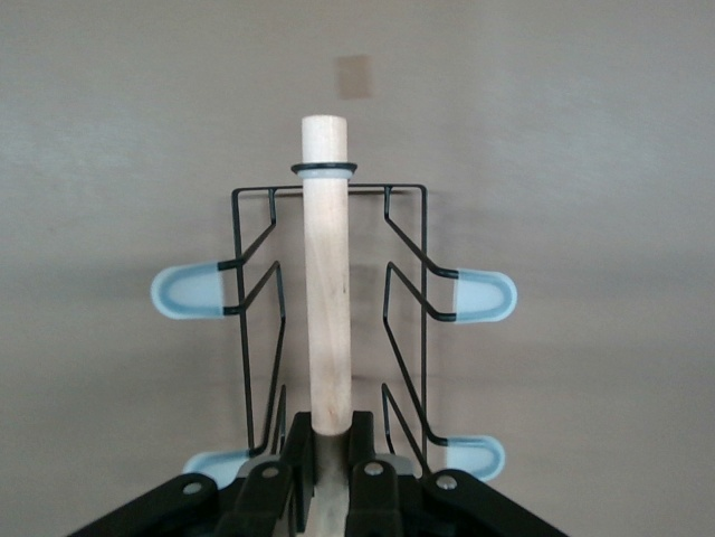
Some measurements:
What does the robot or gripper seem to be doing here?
Gripping a wooden rod by a rack
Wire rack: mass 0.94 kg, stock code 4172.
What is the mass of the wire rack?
0.94 kg
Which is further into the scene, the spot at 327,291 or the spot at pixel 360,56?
spot at pixel 360,56
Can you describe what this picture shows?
A black gripper at the bottom reaches toward an upright wooden rod with a dark ring near its top, in front of a black wire rack with light blue tips, against a plain greyish-beige background.
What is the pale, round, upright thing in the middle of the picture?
A wooden rod
